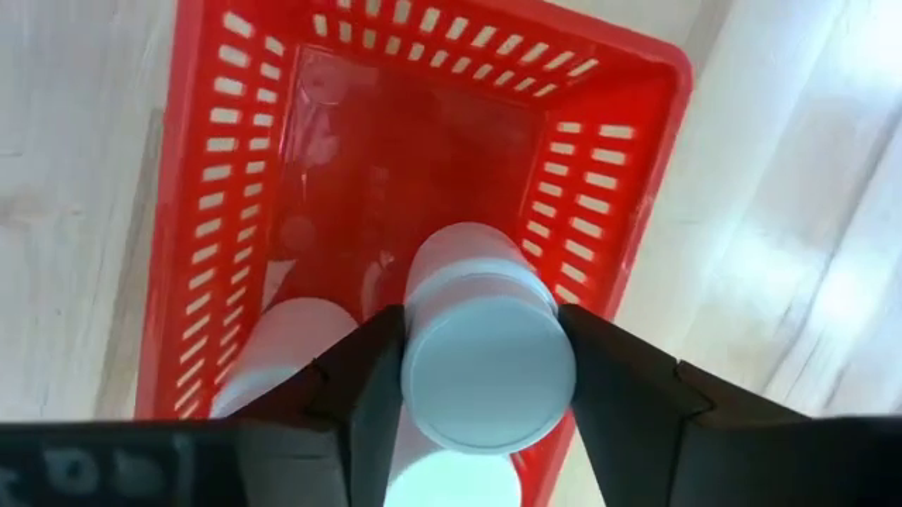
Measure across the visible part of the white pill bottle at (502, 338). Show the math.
Physical size ~ 3.1 cm
Edges: (406, 338), (567, 338)
Apparent size = 567 - 406 = 161 px
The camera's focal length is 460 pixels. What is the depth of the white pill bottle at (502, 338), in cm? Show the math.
Depth = focal length * physical size / apparent size = 460 * 3.1 / 161 = 8.9 cm
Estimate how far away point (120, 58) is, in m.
0.14
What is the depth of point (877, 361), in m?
0.23
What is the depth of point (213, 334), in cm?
14.4
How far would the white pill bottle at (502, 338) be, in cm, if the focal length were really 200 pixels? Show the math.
Depth = focal length * physical size / apparent size = 200 * 3.1 / 161 = 3.9 cm
